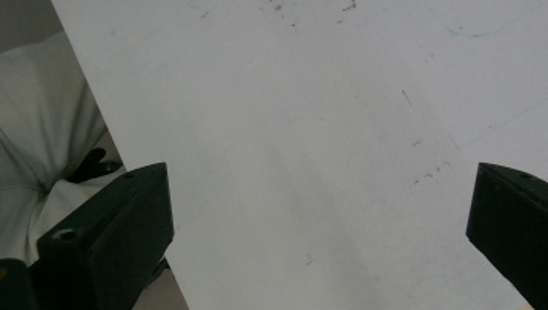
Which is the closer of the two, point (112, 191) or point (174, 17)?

point (112, 191)

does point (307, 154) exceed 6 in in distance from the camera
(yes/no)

yes

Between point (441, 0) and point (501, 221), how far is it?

10.8 in

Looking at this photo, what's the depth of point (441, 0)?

11.4 in

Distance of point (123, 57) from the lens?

12.2 in

